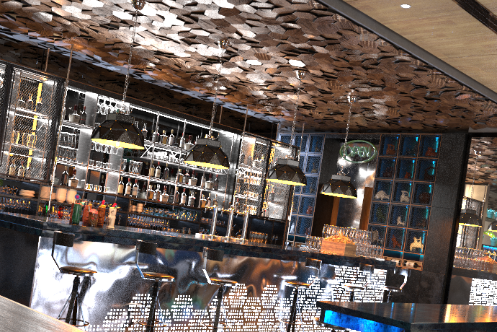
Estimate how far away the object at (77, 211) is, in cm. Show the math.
Endpoints: (78, 200), (75, 225)
Actual span: about 24.1 cm
Apparent span = sqrt((78 - 75)^2 + (225 - 200)^2) = 25 px
Focal length: about 640 px
Depth = focal length * actual span / apparent span = 640 * 24.1 / 25 = 617.0 cm
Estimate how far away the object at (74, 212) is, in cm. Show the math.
Endpoints: (76, 200), (74, 224)
Actual span: about 24.6 cm
Apparent span = sqrt((76 - 74)^2 + (224 - 200)^2) = 24 px
Depth = focal length * actual span / apparent span = 640 * 24.6 / 24 = 656.0 cm
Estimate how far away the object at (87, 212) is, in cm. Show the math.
Endpoints: (88, 201), (84, 226)
Actual span: about 25.9 cm
Apparent span = sqrt((88 - 84)^2 + (226 - 201)^2) = 25 px
Depth = focal length * actual span / apparent span = 640 * 25.9 / 25 = 663.0 cm
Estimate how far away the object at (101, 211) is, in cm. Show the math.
Endpoints: (102, 200), (101, 226)
Actual span: about 27.6 cm
Apparent span = sqrt((102 - 101)^2 + (226 - 200)^2) = 26 px
Depth = focal length * actual span / apparent span = 640 * 27.6 / 26 = 679.4 cm
